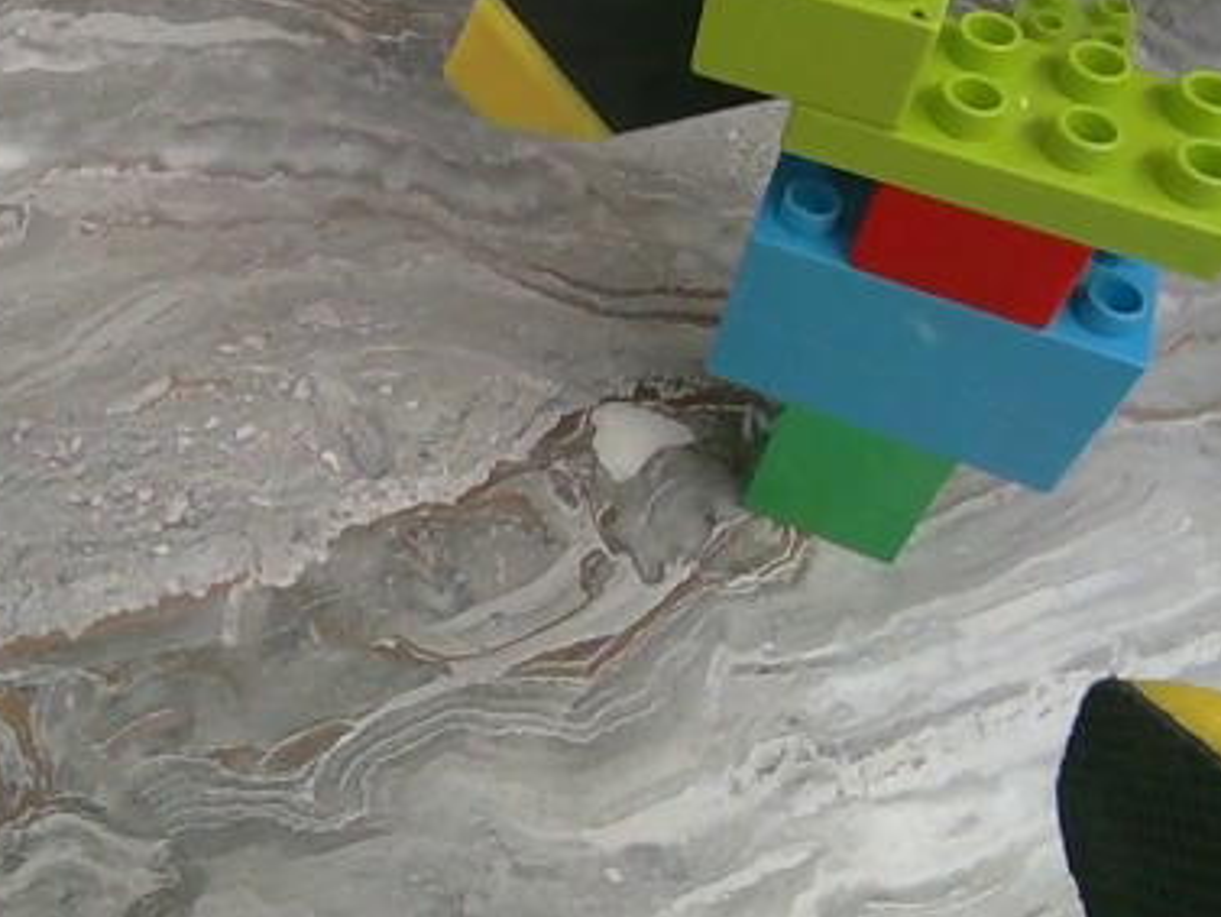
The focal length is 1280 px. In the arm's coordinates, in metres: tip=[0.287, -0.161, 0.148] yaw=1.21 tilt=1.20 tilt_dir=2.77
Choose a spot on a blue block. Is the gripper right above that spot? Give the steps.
Blue block: at (937, 345)
Spot straight below the gripper: below the image
Error right in the image ≈ 0.079 m
Error up in the image ≈ 0.093 m
Image right, in the arm's axes = (cos(yaw), sin(yaw)) = (cos(1.21), sin(1.21)) = (0.353, 0.936)
Image up, in the arm's axes = (-sin(yaw), cos(yaw)) = (-0.936, 0.353)
Move = error right × image right + error up × image up = 0.079 × (0.353, 0.936) + 0.093 × (-0.936, 0.353) = (-0.059, 0.107) m
Goal = tip + move = (0.287, -0.161) + (-0.059, 0.107) = (0.228, -0.054) m
Length of the move = √((-0.059)² + 0.107²) = 0.122 m
Lined up (within 0.02 m)? 0.122 ≥ 0.02, so no
